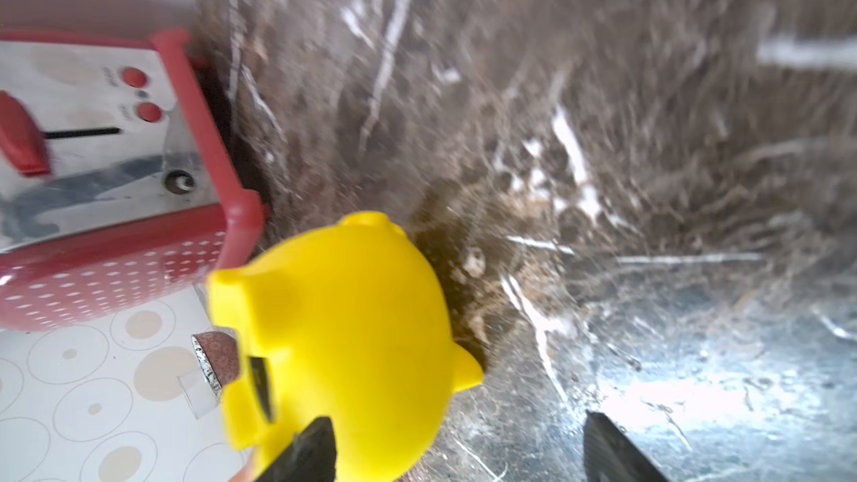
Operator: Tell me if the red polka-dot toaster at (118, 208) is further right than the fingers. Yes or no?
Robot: No.
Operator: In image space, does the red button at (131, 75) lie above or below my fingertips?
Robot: Above.
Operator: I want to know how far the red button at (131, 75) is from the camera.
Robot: 264 millimetres.
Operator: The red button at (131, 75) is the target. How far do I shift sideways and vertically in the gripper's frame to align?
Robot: Left: 260 millimetres / up: 79 millimetres.
